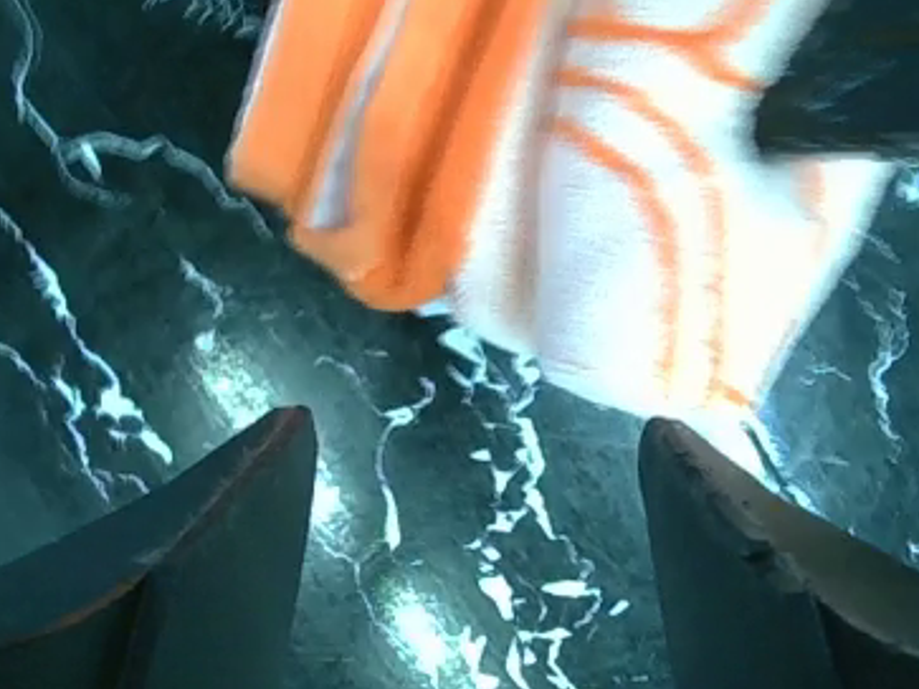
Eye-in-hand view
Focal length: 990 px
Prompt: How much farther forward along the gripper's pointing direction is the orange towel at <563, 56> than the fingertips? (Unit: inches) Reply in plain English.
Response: Around 4.1 in to go.

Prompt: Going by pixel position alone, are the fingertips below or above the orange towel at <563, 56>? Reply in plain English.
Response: In the shot, the fingertips are below the orange towel at <563, 56>.

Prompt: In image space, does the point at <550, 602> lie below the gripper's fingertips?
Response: Yes.

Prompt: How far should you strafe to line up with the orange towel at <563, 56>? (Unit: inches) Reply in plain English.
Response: Maybe 0.7 in right.

